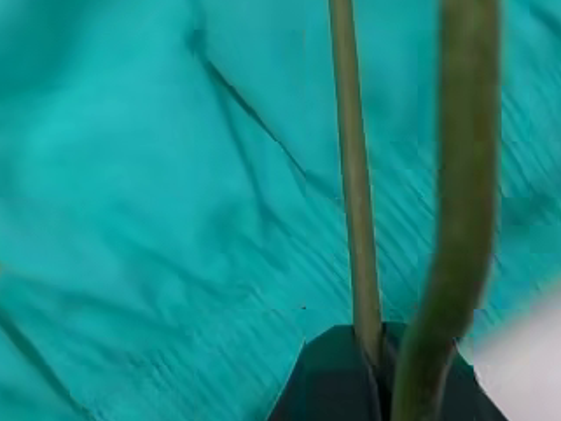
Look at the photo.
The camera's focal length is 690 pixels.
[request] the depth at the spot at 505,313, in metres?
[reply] 0.15
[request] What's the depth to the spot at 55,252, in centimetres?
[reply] 14
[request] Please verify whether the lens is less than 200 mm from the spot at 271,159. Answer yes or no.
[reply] yes
